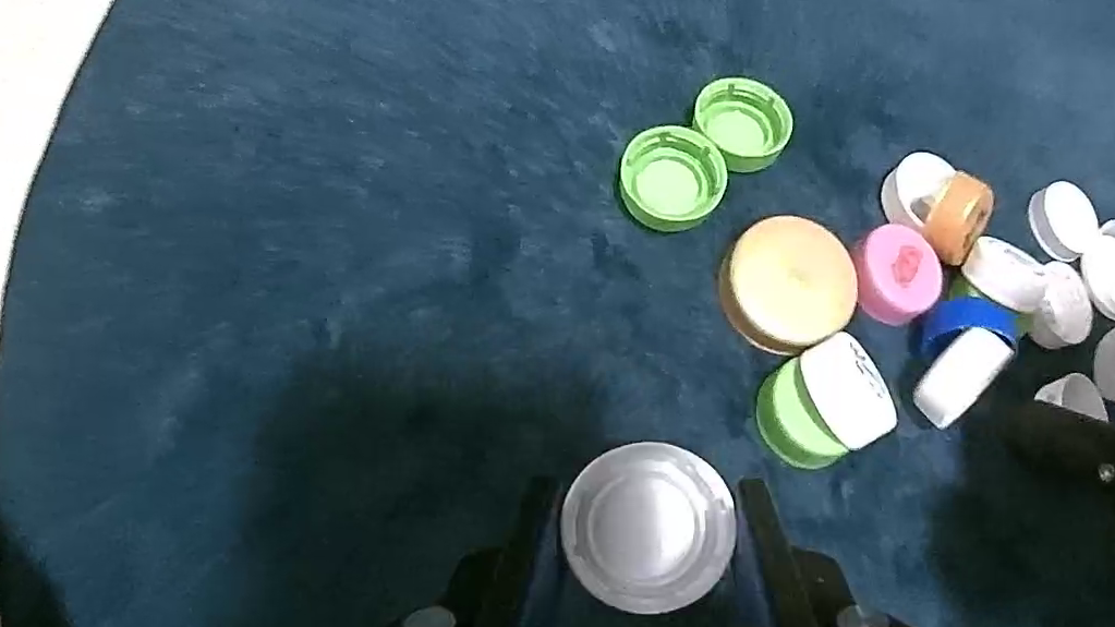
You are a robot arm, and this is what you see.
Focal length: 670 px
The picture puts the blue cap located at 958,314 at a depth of 7 inches.
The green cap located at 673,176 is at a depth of 7 inches.
